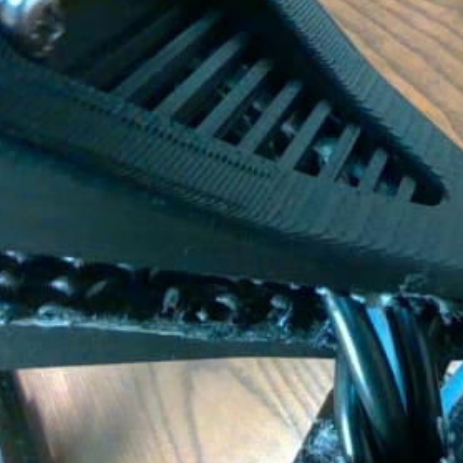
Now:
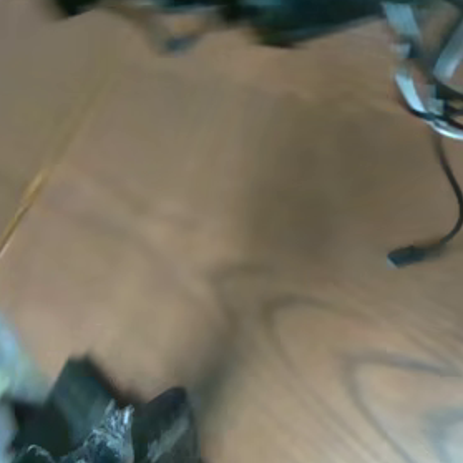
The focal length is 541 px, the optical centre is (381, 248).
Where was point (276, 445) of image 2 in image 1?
out of view
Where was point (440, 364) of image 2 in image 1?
out of view
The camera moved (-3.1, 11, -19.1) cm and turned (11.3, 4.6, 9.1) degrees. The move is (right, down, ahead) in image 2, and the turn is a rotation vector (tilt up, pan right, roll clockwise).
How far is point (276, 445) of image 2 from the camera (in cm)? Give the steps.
Same point in image 1: out of view, so can't triangulate
Estimated depth ≈ 46.5 cm
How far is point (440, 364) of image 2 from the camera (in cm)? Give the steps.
Same point in image 1: out of view, so can't triangulate
Estimated depth ≈ 41.2 cm
